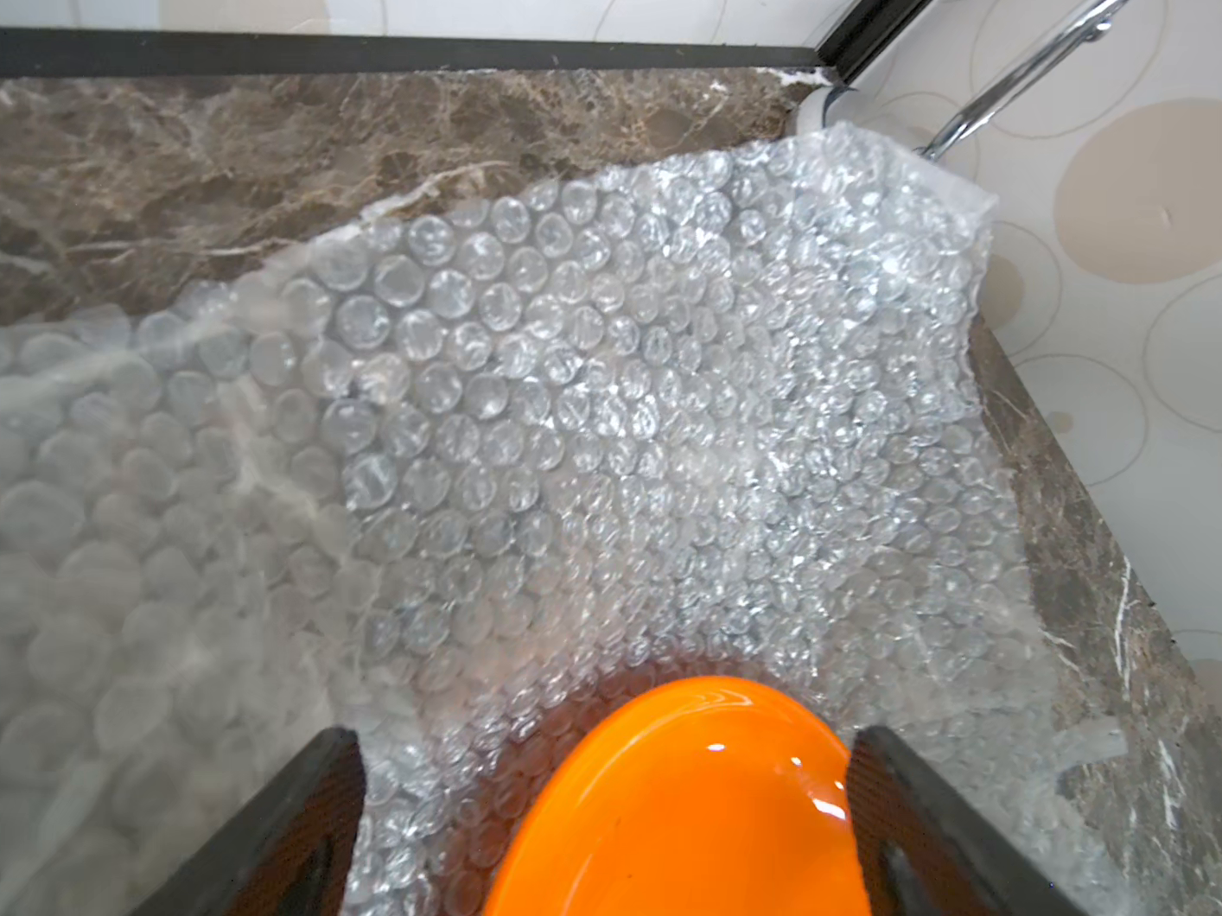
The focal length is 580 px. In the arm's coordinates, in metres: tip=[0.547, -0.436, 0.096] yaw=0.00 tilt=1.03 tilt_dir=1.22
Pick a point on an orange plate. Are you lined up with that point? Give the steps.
Orange plate: at (681, 844)
Where the gripper would land if lowered vertically: (465, 754)
Error right in the picture ≈ 0.063 m
Error up in the picture ≈ -0.022 m
Picture right, in the arm's axes = (cos(yaw), sin(yaw)) = (cos(0.00), sin(0.00)) = (1.000, 0.000)
Picture up, in the arm's axes = (-sin(yaw), cos(yaw)) = (0.000, 1.000)
Move = error right * picture right + error up * picture up = 0.063 * (1.000, 0.000) + (-0.022) * (0.000, 1.000) = (0.063, -0.022) m
Target = tip + move = (0.547, -0.436) + (0.063, -0.022) = (0.610, -0.458) m
Length of the move = sqrt(0.063^2 + (-0.022)^2) = 0.067 m
Lined up (within 0.02 m)? 0.067 >= 0.02, so no
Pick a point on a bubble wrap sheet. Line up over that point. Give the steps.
Bubble wrap sheet: at (560, 448)
Where the gripper would land if lowered vertically: (465, 754)
Error right in the picture ≈ 0.022 m
Error up in the picture ≈ 0.087 m
Picture right, in the arm's axes = (cos(yaw), sin(yaw)) = (cos(0.00), sin(0.00)) = (1.000, 0.000)
Picture up, in the arm's axes = (-sin(yaw), cos(yaw)) = (0.000, 1.000)
Move = error right * picture right + error up * picture up = 0.022 * (1.000, 0.000) + 0.087 * (0.000, 1.000) = (0.022, 0.087) m
Target = tip + move = (0.547, -0.436) + (0.022, 0.087) = (0.569, -0.349) m
Length of the move = sqrt(0.022^2 + 0.087^2) = 0.090 m
Lined up to begin with (within 0.02 m)? 0.090 >= 0.02, so no
